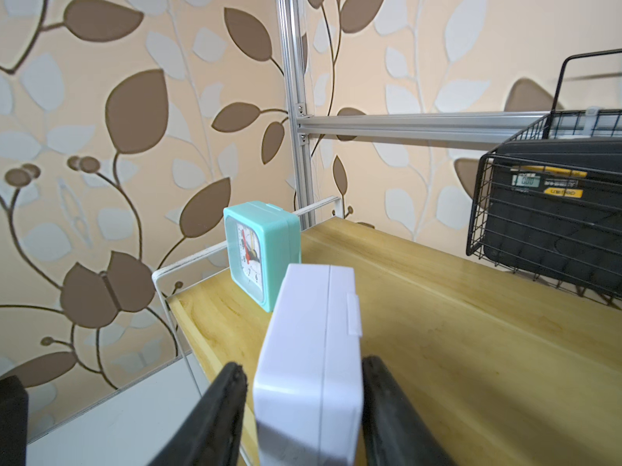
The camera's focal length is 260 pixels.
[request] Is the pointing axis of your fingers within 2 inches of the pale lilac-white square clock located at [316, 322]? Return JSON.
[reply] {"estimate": true}
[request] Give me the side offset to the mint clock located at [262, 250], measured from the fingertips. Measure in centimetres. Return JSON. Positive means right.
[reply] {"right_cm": -2.5}
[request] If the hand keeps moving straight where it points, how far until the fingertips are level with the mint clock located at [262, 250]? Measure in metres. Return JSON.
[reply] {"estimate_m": 0.081}
